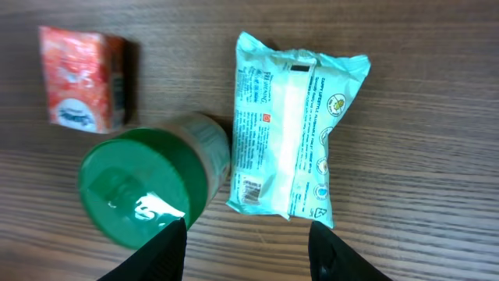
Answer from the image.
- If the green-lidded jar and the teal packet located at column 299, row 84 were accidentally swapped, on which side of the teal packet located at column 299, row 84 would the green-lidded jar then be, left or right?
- Right.
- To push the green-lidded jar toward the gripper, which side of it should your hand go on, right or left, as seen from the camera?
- Left.
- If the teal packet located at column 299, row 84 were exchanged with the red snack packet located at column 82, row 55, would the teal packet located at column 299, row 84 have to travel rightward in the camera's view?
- No.
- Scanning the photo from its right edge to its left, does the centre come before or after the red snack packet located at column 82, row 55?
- Before.
